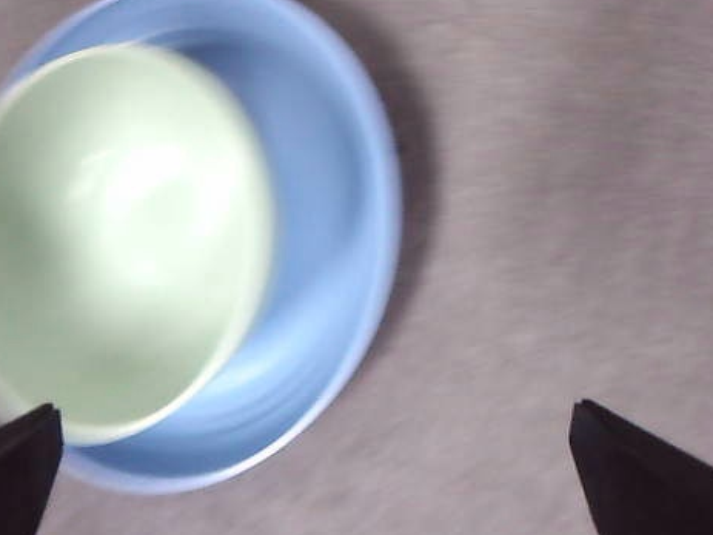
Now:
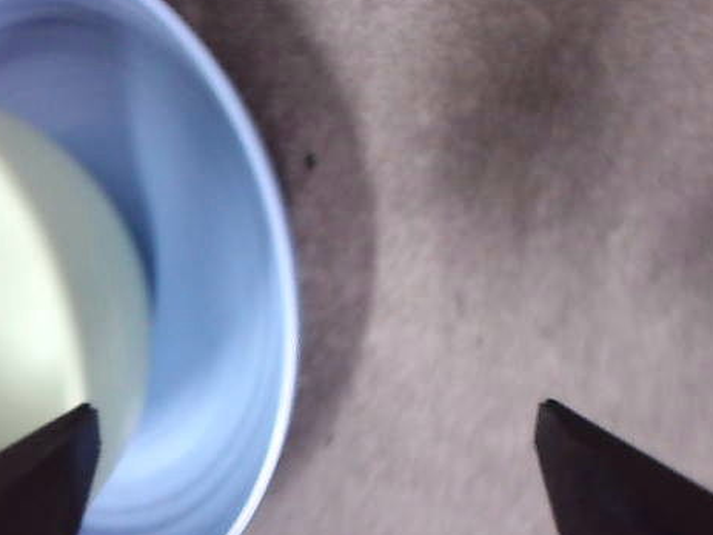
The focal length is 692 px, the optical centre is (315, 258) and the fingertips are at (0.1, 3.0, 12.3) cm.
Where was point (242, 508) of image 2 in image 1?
[311, 407]
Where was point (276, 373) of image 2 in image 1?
[360, 302]
